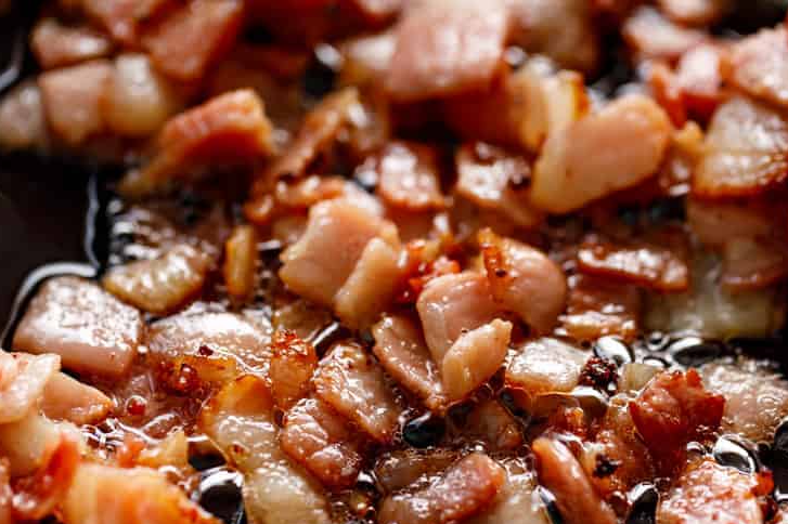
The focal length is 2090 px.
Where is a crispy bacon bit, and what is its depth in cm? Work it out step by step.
Position in the image: (205, 141)
Opposite edges: (121, 183), (265, 112)
Apparent span = √((265 - 121)² + (183 - 112)²) = 161 px
Actual span ≈ 2.3 cm
Distance from the camera = focal length · actual span / apparent span = 2090 · 2.3 / 161 = 29.9 cm
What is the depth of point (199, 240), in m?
0.299
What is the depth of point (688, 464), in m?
0.273
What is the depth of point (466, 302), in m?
0.276
